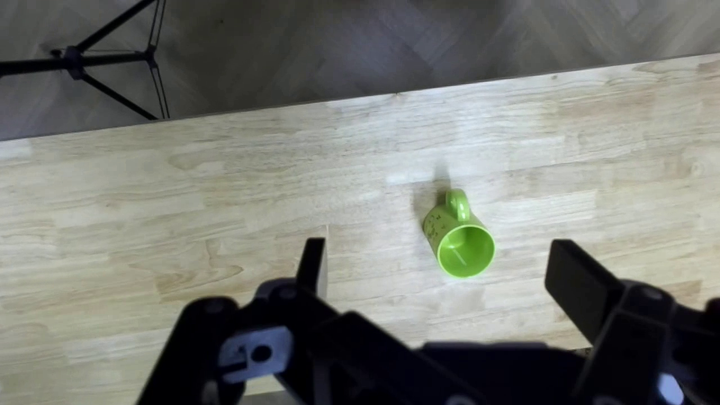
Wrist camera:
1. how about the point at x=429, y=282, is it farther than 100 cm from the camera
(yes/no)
No
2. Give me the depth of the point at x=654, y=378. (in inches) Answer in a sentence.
From the lens, the point at x=654, y=378 is about 3.0 in away.
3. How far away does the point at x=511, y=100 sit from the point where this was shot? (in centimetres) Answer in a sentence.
The estimated depth of the point at x=511, y=100 from the camera is 60.7 cm.
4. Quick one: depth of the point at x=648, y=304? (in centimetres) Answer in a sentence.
The point at x=648, y=304 is at a depth of 11.0 cm.
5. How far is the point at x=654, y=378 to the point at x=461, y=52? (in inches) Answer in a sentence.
From the point at x=654, y=378 to the point at x=461, y=52 it is 50.4 in.
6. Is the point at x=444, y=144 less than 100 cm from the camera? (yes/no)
Yes
